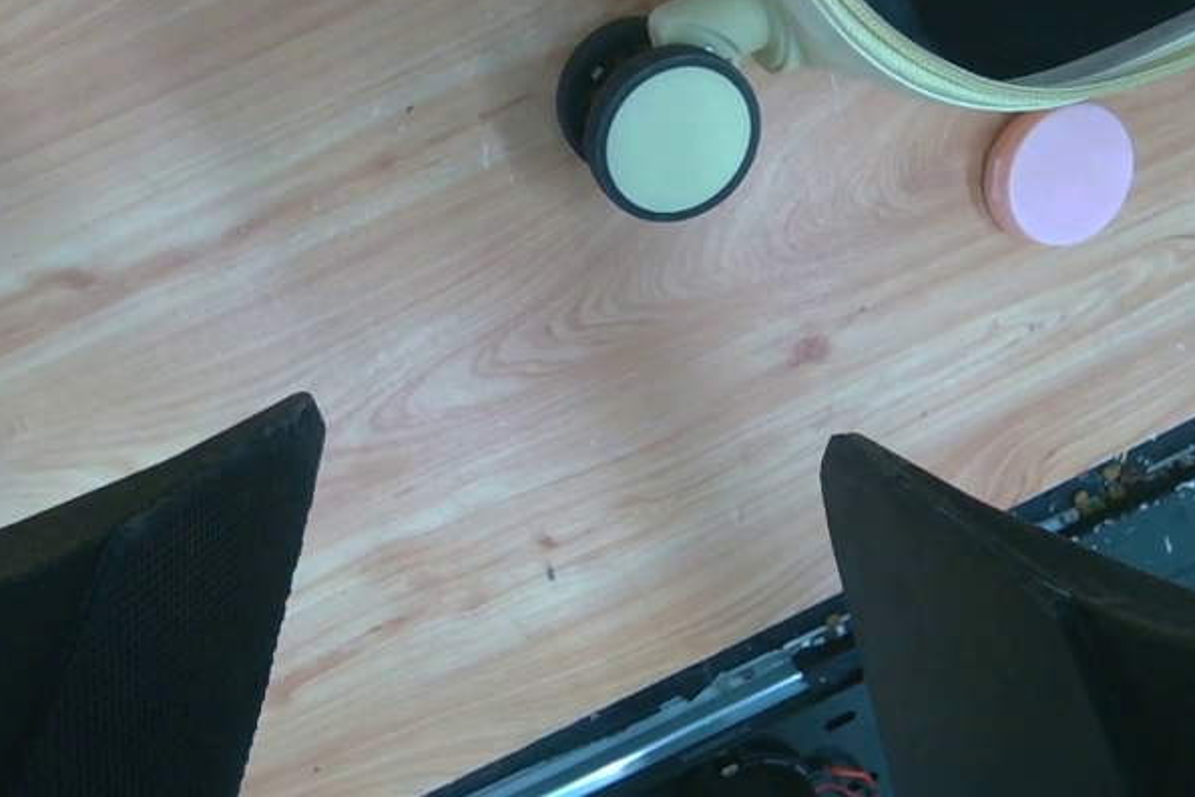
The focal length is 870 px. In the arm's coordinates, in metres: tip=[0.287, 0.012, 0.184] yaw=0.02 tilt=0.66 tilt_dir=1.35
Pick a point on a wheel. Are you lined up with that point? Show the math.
Wheel: at (655, 103)
Where the gripper would land, going straight down: (490, 264)
Offset right in the image ~ 0.044 m
Offset up in the image ~ 0.057 m
Image right, in the arm's axes = (cos(yaw), sin(yaw)) = (cos(0.02), sin(0.02)) = (1.000, 0.020)
Image up, in the arm's axes = (-sin(yaw), cos(yaw)) = (-0.020, 1.000)
Move = offset right * image right + offset up * image up = 0.044 * (1.000, 0.020) + 0.057 * (-0.020, 1.000) = (0.043, 0.058) m
Target = tip + move = (0.287, 0.012) + (0.043, 0.058) = (0.330, 0.070) m
Length of the move = sqrt(0.043**2 + 0.058**2) = 0.072 m
Lined up (within 0.02 m)? 0.072 >= 0.02, so no
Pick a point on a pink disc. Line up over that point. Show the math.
Pink disc: at (1057, 169)
Where the gripper would land, going straight down: (490, 264)
Offset right in the image ~ 0.215 m
Offset up in the image ~ 0.037 m
Image right, in the arm's axes = (cos(yaw), sin(yaw)) = (cos(0.02), sin(0.02)) = (1.000, 0.020)
Image up, in the arm's axes = (-sin(yaw), cos(yaw)) = (-0.020, 1.000)
Move = offset right * image right + offset up * image up = 0.215 * (1.000, 0.020) + 0.037 * (-0.020, 1.000) = (0.214, 0.041) m
Target = tip + move = (0.287, 0.012) + (0.214, 0.041) = (0.501, 0.053) m
Length of the move = sqrt(0.214**2 + 0.041**2) = 0.218 m
Lined up to begin with (within 0.02 m)? 0.218 >= 0.02, so no
